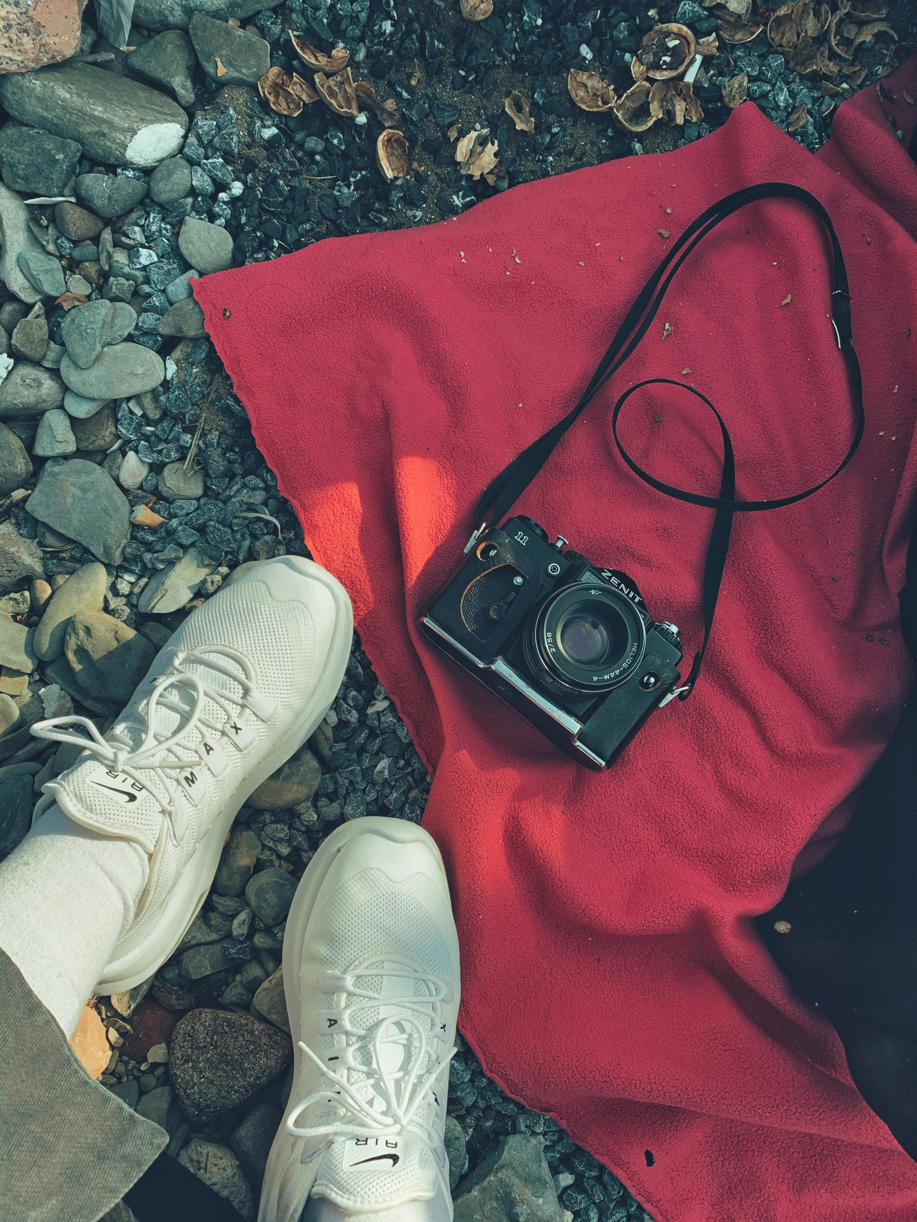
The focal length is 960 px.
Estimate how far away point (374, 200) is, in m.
0.617
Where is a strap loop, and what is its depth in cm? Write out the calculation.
Position in the image: (620, 355)
Opposite edges: (466, 549), (814, 197)
Apparent size = √((814 - 466)² + (549 - 197)²) = 495 px
Real size ≈ 29.6 cm
Depth = focal length × real size / apparent size = 960 × 29.6 / 495 = 57.4 cm
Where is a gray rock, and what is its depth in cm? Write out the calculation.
Position in the image: (223, 1061)
Opposite edges: (172, 1084), (283, 1034)
Apparent size = √((283 - 172)² + (1084 - 1034)²) = 122 px
Real size ≈ 6.9 cm
Depth = focal length × real size / apparent size = 960 × 6.9 / 122 = 54.3 cm
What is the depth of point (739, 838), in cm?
56.2
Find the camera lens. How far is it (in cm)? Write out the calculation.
Position in the image: (583, 639)
Opposite edges: (526, 660), (641, 619)
Apparent size = √((641 - 526)² + (660 - 619)²) = 122 px
Real size ≈ 6.6 cm
Depth = focal length × real size / apparent size = 960 × 6.6 / 122 = 51.9 cm
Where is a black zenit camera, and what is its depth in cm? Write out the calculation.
Position in the image: (558, 639)
Opposite edges: (462, 563), (648, 712)
Apparent size = √((648 - 462)² + (712 - 563)²) = 238 px
Real size ≈ 13.2 cm
Depth = focal length × real size / apparent size = 960 × 13.2 / 238 = 53.2 cm
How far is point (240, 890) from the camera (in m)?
0.578
